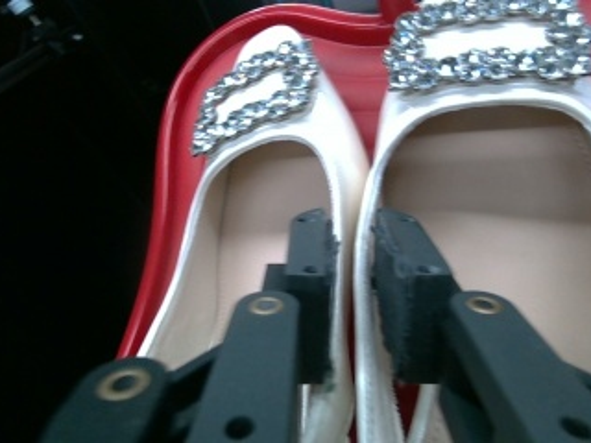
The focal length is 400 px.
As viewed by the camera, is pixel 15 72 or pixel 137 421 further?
pixel 15 72

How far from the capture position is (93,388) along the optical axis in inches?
2.20

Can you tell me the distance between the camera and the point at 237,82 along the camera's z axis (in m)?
0.143

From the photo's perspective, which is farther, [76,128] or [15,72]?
[76,128]

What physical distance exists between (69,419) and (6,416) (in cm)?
126.9

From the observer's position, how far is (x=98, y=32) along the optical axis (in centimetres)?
101.8

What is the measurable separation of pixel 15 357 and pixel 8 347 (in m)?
0.031

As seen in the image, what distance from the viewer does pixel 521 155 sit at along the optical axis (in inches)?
4.71

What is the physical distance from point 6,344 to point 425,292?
1.232 m

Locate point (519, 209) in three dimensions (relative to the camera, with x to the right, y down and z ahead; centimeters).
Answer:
(6.9, -0.4, 11.9)

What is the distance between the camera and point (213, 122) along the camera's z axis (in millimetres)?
144

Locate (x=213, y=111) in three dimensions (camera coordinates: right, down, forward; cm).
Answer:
(-2.9, -3.9, 14.6)

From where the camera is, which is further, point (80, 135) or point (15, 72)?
point (80, 135)

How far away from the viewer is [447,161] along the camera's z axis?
13.0 cm

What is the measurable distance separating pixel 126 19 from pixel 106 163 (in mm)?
391

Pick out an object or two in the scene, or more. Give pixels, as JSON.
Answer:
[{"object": "red tray", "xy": [170, 167]}]

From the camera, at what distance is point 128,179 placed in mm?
1234

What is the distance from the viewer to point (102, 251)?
118.9 cm
